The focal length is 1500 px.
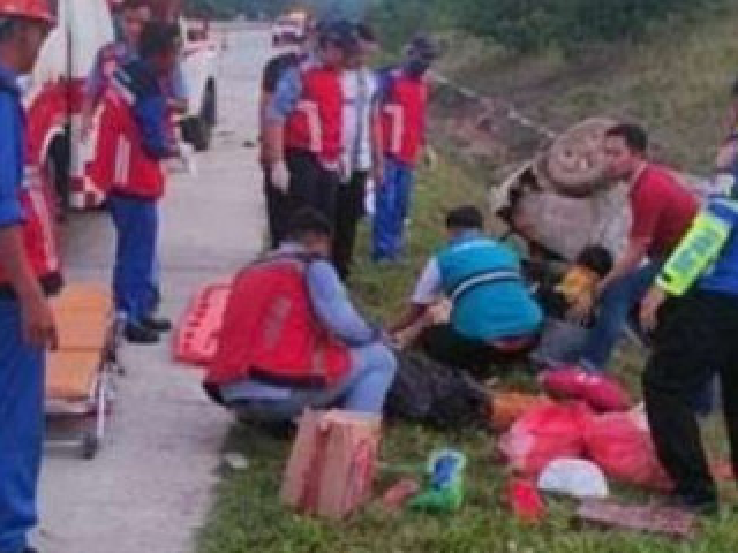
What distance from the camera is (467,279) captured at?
24.6 ft

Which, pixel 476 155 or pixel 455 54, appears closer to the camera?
pixel 476 155

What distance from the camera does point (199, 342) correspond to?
7.88 m

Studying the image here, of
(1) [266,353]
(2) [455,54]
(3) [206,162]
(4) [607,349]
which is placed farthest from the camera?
(2) [455,54]

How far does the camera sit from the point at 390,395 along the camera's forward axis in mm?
6671

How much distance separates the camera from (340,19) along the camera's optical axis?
940 cm

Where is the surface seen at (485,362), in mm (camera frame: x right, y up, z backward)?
(592, -439, -7606)

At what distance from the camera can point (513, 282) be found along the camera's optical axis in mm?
7533

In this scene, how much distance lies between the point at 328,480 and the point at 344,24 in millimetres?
4524

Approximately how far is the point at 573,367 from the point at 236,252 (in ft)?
13.7

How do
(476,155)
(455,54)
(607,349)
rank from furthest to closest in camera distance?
(455,54), (476,155), (607,349)

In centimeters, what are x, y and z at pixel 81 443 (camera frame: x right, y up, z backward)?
(-119, -69, -623)

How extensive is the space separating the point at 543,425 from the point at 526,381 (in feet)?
4.17

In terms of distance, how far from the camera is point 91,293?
677 cm

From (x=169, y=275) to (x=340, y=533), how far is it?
518 cm

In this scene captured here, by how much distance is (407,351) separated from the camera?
718 cm

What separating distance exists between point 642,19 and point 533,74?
3371 millimetres

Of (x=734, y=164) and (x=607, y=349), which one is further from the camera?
(x=607, y=349)

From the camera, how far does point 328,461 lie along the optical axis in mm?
5397

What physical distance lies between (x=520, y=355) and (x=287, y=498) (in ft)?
8.05

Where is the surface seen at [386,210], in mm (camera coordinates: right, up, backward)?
(123, 460, -10637)

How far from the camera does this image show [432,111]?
2837 cm

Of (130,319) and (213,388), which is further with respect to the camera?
(130,319)
